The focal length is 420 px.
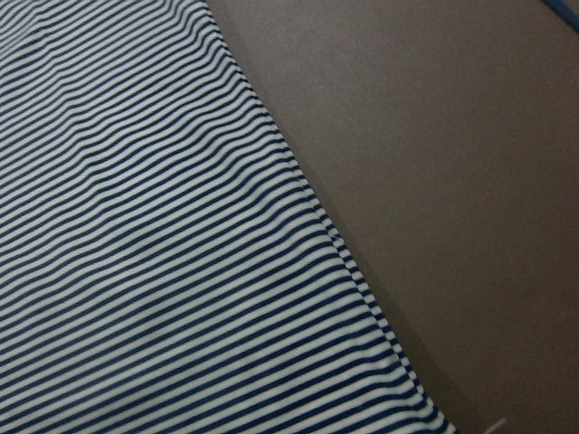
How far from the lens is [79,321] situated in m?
0.243

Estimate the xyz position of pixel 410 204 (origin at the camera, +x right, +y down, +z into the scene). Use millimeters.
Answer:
(62, -6, 215)

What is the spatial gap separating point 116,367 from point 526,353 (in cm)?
20.8

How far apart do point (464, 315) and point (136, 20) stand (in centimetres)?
27.0

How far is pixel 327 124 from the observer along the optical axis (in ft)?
0.768

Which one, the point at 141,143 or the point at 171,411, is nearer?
the point at 171,411

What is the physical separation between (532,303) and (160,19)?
0.272 meters

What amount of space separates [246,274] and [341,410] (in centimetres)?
8.0

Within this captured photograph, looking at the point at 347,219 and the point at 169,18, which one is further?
the point at 169,18

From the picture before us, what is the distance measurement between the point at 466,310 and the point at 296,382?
0.088 meters

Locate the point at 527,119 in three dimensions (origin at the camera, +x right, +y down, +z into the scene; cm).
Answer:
(12.1, -4.9, 21.3)

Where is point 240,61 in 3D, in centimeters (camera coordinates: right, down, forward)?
(-3.1, -9.4, 25.5)

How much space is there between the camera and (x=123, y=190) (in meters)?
0.256

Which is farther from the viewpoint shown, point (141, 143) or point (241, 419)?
point (141, 143)

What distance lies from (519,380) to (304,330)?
0.327 ft

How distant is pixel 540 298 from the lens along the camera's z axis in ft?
0.636

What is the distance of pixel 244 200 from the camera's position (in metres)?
0.229

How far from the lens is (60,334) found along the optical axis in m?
0.244

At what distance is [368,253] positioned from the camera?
8.44 inches

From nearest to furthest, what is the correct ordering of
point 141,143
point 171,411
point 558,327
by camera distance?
point 558,327
point 171,411
point 141,143

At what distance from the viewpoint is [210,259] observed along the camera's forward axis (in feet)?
0.755

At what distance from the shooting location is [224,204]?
233 mm

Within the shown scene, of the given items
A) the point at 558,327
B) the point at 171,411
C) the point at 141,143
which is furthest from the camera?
the point at 141,143
